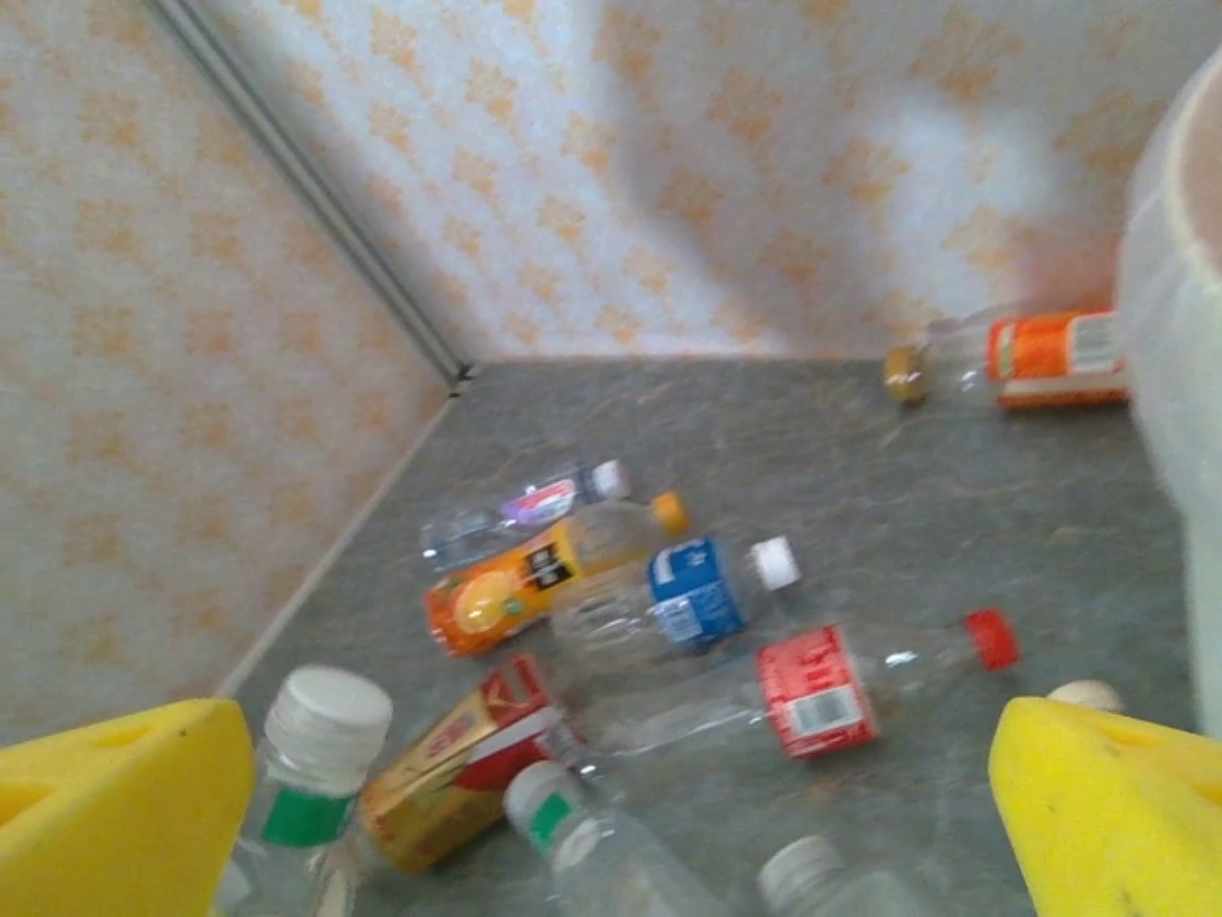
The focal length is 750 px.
Q1. If you reflected this image in a mirror held along its bottom edge, would the reflection show the orange juice bottle at [482, 602] to the left or right of the white label at [825, 711]?
A1. left

Q2. Seen from the camera, in which direction would pushing the white label at [825, 711] sideways never bring it nearer to the orange juice bottle at [482, 602]: left or right?
A2. right

